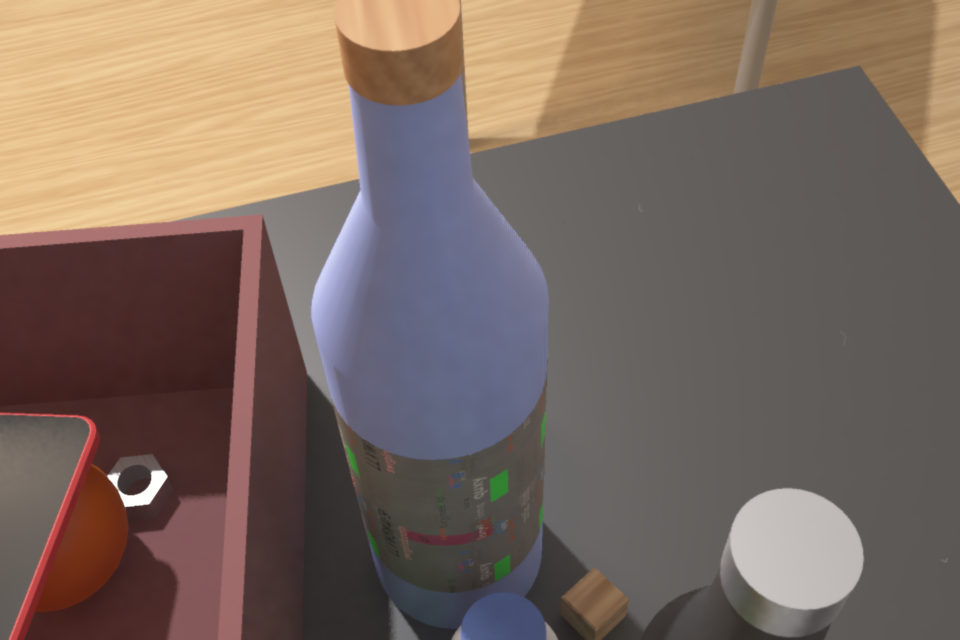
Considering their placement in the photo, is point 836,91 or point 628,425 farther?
point 836,91

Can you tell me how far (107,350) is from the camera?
52.9 centimetres

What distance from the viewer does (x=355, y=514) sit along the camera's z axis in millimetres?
523

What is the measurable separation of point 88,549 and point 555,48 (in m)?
1.404

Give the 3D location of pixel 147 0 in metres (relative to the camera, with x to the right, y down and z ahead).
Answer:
(-0.542, -0.520, 1.841)

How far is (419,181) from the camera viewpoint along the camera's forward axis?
0.295m

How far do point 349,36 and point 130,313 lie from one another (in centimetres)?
28.3

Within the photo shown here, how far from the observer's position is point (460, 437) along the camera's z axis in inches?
14.13

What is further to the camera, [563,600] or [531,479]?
[563,600]

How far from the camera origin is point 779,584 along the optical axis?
0.835 feet

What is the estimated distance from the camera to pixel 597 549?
509mm

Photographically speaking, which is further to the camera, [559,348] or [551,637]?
[559,348]

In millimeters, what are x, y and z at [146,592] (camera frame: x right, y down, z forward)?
(-148, 121, 500)

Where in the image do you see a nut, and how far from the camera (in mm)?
[149, 497], 512 mm

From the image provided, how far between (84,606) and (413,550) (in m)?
0.168

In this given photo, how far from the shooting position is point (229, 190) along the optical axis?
5.205 ft

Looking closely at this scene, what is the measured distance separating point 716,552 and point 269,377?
0.700ft

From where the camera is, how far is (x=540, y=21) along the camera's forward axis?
1778 mm
